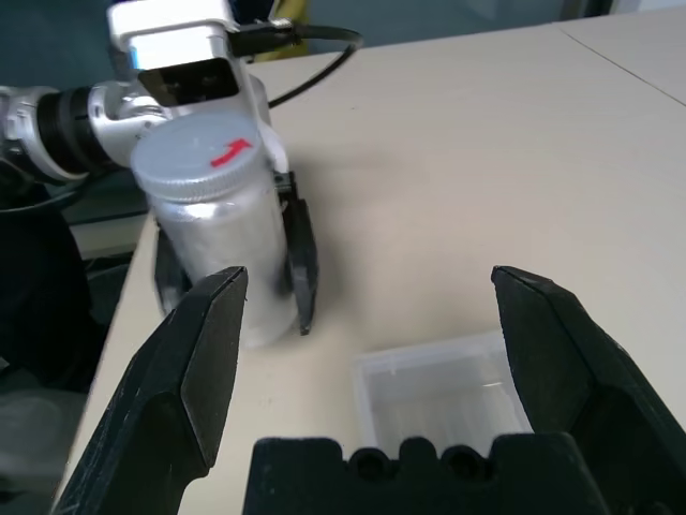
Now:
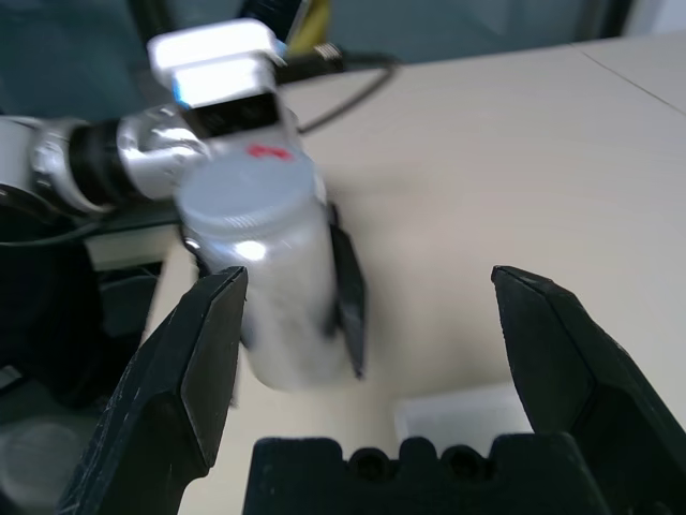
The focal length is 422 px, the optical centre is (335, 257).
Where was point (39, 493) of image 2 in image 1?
[23, 463]
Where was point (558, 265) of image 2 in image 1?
[526, 231]
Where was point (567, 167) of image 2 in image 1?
[539, 139]
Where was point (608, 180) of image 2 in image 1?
[578, 150]
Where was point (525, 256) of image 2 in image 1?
[494, 223]
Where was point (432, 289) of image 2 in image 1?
[403, 256]
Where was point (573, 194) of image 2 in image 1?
[544, 164]
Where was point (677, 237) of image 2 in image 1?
[641, 202]
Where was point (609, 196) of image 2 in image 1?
[578, 166]
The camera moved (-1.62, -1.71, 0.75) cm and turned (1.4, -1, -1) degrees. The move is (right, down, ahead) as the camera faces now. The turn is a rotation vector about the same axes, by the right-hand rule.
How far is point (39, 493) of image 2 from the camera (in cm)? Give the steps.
Match in image 1: (23, 463)
Lens distortion: small
Corrected for the turn = (23, 463) rotated by (-1.4, 1, 1) degrees = (27, 468)
Shift in y = 468 - 493 = -25 px
Pixels from centre = 468 - 257 = 211 px
Depth = (focal length * move down - pixels from centre * move ahead) / shift = (422 * (-1.71) - 211 * 0.75) / (-25) = (-721.62 - 158.25) / (-25) = -879.87 / (-25) = 35.2 cm
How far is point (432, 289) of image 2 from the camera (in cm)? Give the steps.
Match in image 1: (403, 256)
Lens distortion: small
Corrected for the turn = (403, 256) rotated by (-1.4, 1, 1) degrees = (411, 268)
Shift in x = 411 - 432 = -21 px
Pixels from centre = 411 - 335 = 76 px
Depth = (focal length * move right - pixels from centre * move ahead) / shift = (422 * (-1.62) - 76 * 0.75) / (-21) = (-683.64 - 57) / (-21) = -740.64 / (-21) = 35.3 cm
